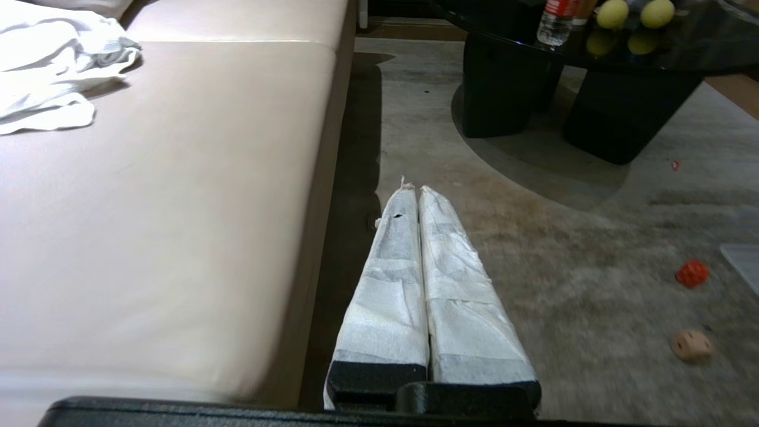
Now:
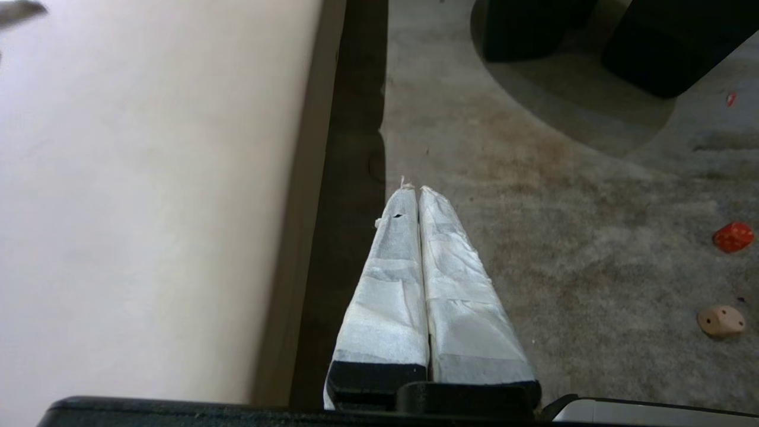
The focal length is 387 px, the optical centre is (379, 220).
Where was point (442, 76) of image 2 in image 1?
[429, 149]
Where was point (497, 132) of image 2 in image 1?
[478, 192]
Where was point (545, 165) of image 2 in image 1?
[522, 218]
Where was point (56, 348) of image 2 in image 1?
[137, 295]
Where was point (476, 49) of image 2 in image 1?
[457, 128]
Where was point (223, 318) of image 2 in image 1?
[260, 280]
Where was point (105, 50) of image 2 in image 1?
[171, 110]
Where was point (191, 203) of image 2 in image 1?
[236, 205]
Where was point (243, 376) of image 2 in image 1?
[275, 320]
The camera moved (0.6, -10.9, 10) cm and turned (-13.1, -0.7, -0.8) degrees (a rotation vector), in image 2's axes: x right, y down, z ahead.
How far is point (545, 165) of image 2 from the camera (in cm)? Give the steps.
In image 1: (522, 218)
Lens distortion: small
Without the rotation = (522, 218) rotated by (13.1, 0.7, 0.8) degrees = (532, 130)
Shift in y = 130 - 165 = -35 px
Pixels from centre = 130 - 220 = -90 px
Depth = (focal length * move down - pixels from centre * move ahead) / shift = (387 * (-10.9) - (-90) * 10) / (-35) = (-4218.3 - (-900)) / (-35) = -3318.3 / (-35) = 94.8 cm
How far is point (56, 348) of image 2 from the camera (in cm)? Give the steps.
In image 1: (137, 295)
Lens distortion: small
Without the rotation = (137, 295) rotated by (13.1, 0.7, 0.8) degrees = (147, 202)
Shift in y = 202 - 348 = -146 px
Pixels from centre = 202 - 220 = -18 px
Depth = (focal length * move down - pixels from centre * move ahead) / shift = (387 * (-10.9) - (-18) * 10) / (-146) = (-4218.3 - (-180)) / (-146) = -4038.3 / (-146) = 27.7 cm
